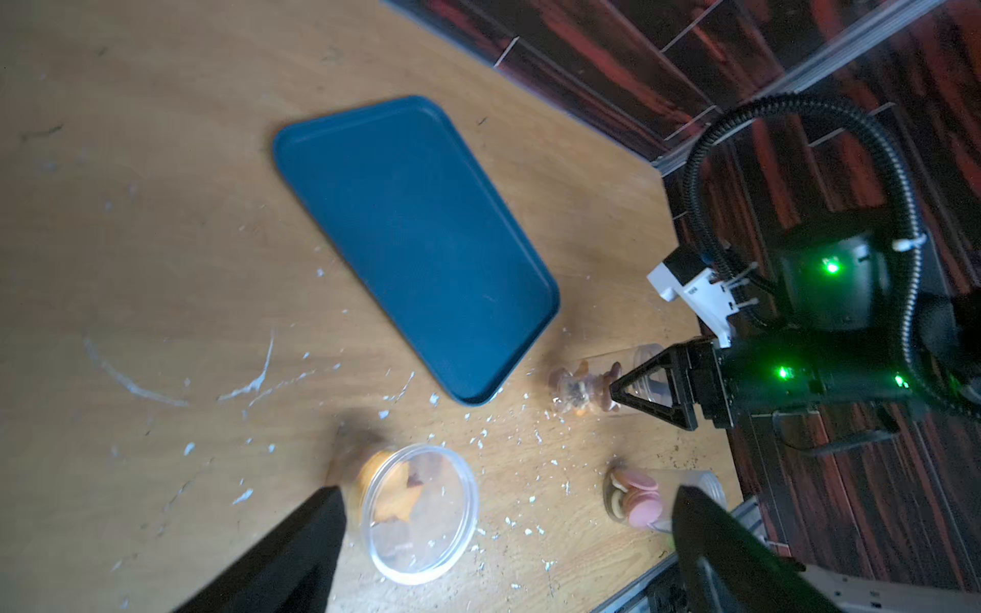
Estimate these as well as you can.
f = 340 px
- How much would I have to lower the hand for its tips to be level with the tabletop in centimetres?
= 23.5
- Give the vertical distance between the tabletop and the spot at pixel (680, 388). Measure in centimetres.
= 18.2
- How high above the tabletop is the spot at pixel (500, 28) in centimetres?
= 4.6
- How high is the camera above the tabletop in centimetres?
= 32.0
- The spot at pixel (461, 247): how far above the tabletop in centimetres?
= 0.0
